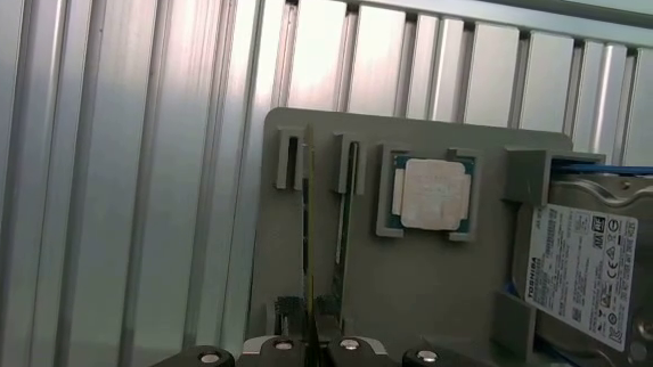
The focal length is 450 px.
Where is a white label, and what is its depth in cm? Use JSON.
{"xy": [580, 249], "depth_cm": 23.1}
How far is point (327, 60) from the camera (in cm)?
29.3
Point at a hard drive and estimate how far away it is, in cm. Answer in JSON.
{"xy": [596, 300], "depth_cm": 21.8}
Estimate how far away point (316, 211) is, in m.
0.285
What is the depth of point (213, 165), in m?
0.290
